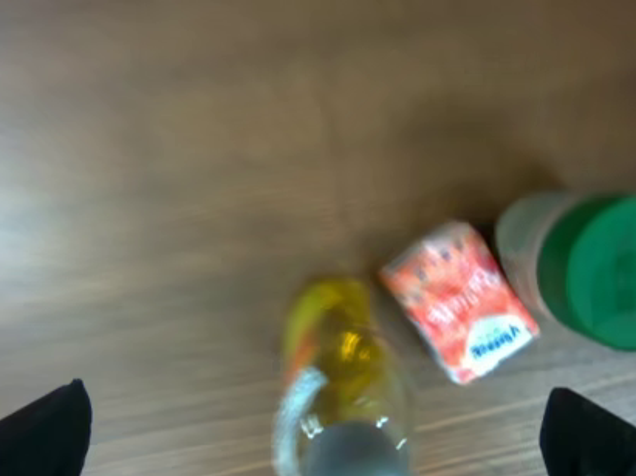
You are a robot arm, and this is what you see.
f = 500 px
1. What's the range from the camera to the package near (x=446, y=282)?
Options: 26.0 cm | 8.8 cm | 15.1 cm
26.0 cm
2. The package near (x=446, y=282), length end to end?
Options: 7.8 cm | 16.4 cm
7.8 cm
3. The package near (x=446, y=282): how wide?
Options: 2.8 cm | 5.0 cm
5.0 cm
